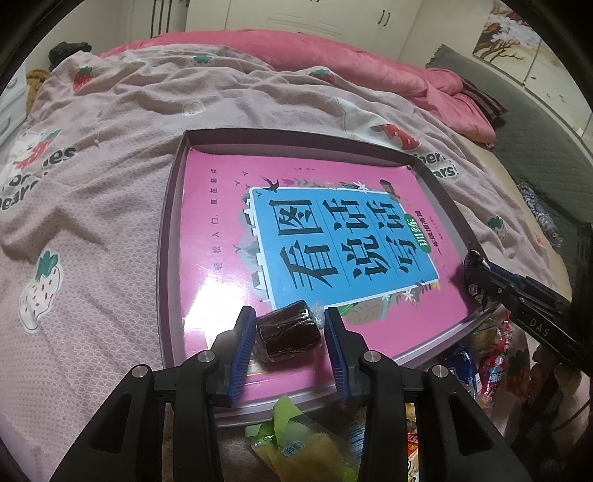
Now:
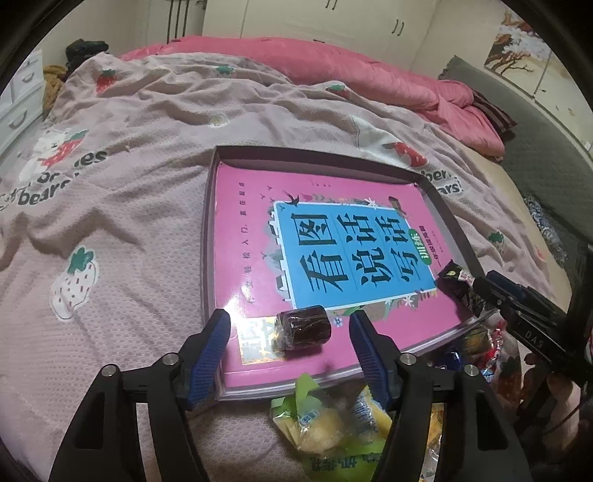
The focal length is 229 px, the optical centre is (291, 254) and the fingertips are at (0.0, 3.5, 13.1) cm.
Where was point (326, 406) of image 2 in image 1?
[314, 432]
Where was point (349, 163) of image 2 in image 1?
[335, 145]
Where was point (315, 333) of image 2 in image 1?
[297, 339]
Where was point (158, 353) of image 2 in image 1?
[119, 367]
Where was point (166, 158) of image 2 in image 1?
[134, 148]
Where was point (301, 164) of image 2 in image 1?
[282, 146]
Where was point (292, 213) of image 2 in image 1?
[271, 199]
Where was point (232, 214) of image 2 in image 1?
[201, 204]
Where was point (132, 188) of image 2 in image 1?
[96, 182]
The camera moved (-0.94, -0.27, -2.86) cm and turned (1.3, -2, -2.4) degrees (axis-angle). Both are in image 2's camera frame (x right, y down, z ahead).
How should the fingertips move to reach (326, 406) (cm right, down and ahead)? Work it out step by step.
Same point in image 1: (314, 432)
Lens distortion: too large to triangulate
Depth by eye ≈ 10.0 cm
Right of the camera ≈ 1.8 cm
Down from the camera ≈ 8.0 cm
From the fingertips = (right, down, depth) - fingertips = (1.8, 8.0, 10.0) - (0.0, 3.5, 13.1) = (1.8, 4.5, -3.1) cm
Between the fingers? no
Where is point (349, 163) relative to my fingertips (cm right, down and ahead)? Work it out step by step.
Same point in image 1: (335, 145)
Lens distortion: too large to triangulate
Depth by eye ≈ 26.5 cm
Right of the camera ≈ 7.2 cm
Down from the camera ≈ -11.3 cm
From the fingertips = (right, down, depth) - fingertips = (7.2, -11.3, 26.5) - (0.0, 3.5, 13.1) = (7.2, -14.8, 13.4) cm
Between the fingers? no
